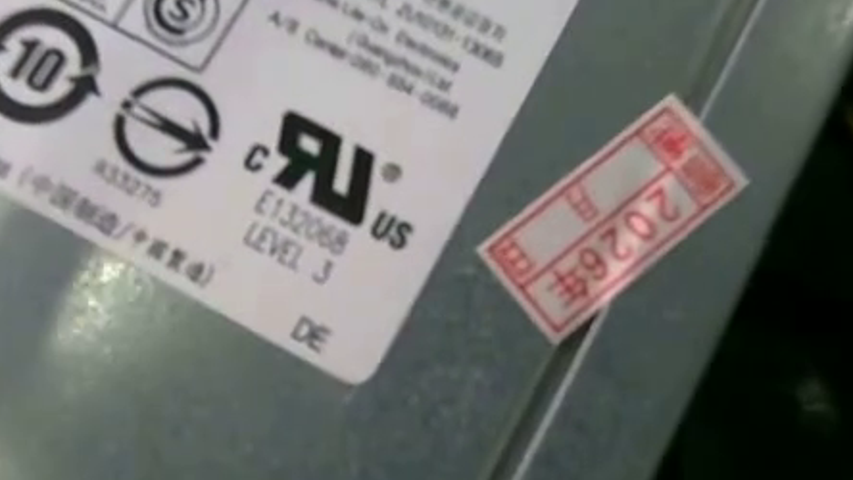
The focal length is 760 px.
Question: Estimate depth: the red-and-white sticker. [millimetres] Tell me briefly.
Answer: Its depth is about 43 mm.

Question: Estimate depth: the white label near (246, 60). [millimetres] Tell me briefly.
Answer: Its depth is about 44 mm.

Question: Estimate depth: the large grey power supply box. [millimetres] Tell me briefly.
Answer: Its depth is about 43 mm.

